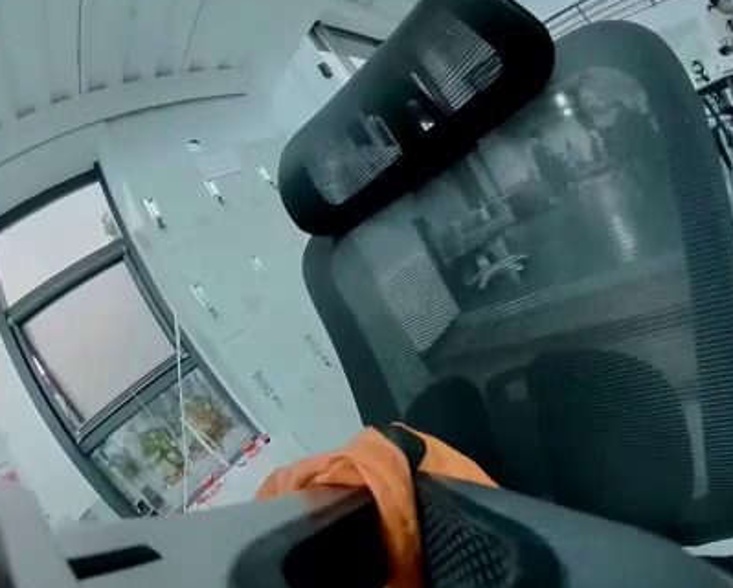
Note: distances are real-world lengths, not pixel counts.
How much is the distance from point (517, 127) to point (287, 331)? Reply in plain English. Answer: About 1.21 m.
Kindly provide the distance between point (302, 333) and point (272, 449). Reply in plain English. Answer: Close to 0.61 m.
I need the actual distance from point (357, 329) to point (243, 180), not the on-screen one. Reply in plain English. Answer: The distance is about 1.32 m.
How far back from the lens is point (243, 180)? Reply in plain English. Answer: The camera is 1.38 m from point (243, 180).
